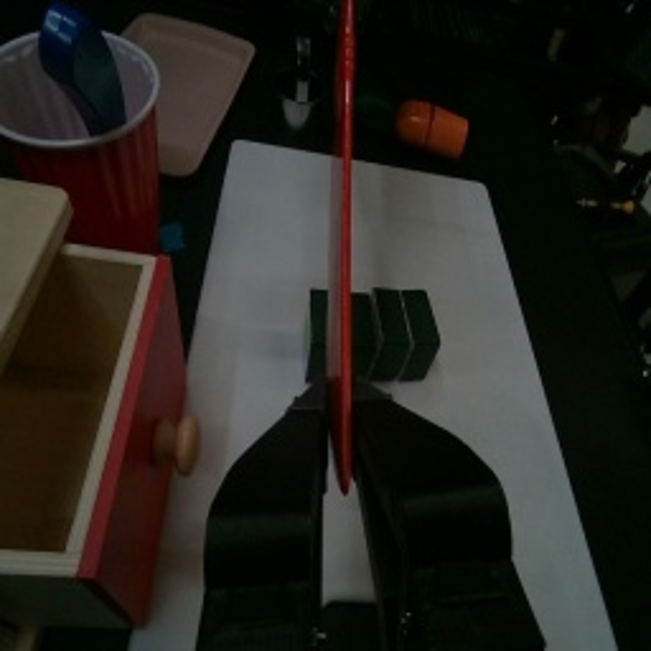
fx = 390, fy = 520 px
Input: Find the board and give the pixel.
Output: (459, 385)
Input: What's the distance between the spot at pixel (603, 413) and the spot at pixel (286, 97), in inches?
Output: I'd say 14.8 inches.
Input: 6 inches — is the spot at pixel (428, 342) closer than that to the camera?
Output: No.
